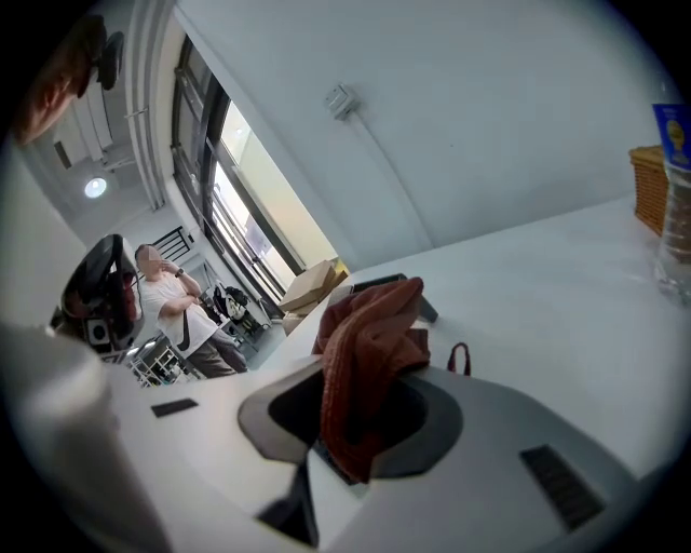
i need the depth for pixel (410, 213)
Give it in centimetres. Tell me briefly. Answer: Somewhere near 46 centimeters.
At what distance from the camera does pixel (348, 273) appear (centimetres)? Tell me briefly. Answer: Roughly 74 centimeters.
What is the distance between the camera and pixel (216, 187) (centimetres)? Answer in a sentence. Answer: It's roughly 158 centimeters from the lens.
distance from camera to pixel (281, 210) (centimetres)? Tell me briefly. Answer: About 125 centimeters from the camera.
How much extra depth does pixel (336, 189) have over pixel (484, 298) (centimetres)? Tell me briefly. Answer: Estimated 34 centimeters.
the depth at pixel (273, 358) (centimetres)? Answer in a sentence. Answer: That's 39 centimeters.
